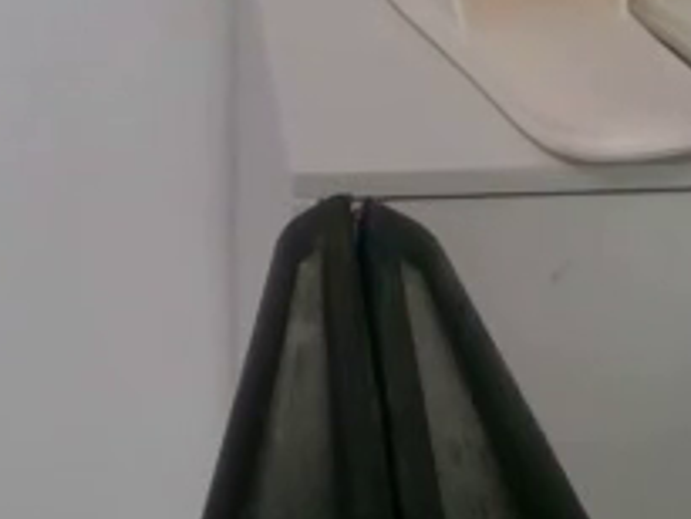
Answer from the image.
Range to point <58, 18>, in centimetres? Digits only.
52.7

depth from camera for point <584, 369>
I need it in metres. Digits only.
0.363

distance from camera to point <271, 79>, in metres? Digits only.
0.346

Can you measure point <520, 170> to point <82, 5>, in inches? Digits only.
11.6

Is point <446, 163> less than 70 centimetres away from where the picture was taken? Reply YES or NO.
YES

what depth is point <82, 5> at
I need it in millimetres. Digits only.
526

